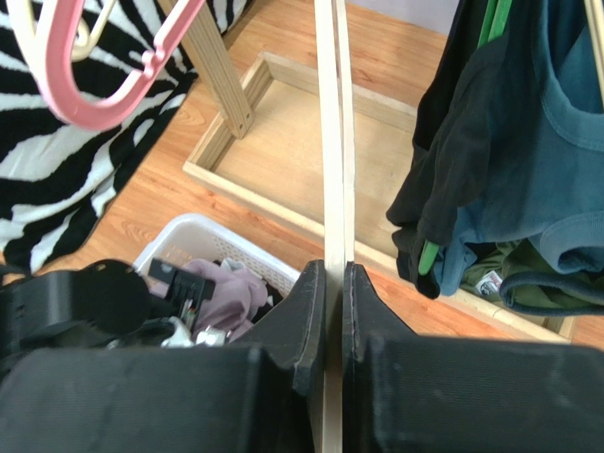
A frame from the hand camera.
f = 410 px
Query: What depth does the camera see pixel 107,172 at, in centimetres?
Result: About 66.0 centimetres.
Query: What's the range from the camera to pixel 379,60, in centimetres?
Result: About 68.4 centimetres.
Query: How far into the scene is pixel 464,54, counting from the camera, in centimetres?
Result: About 36.6 centimetres.
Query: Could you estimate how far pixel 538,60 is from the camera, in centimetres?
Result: About 26.6 centimetres.
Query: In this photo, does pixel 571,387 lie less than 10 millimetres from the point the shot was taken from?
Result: No.
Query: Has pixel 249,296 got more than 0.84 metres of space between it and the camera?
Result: No.
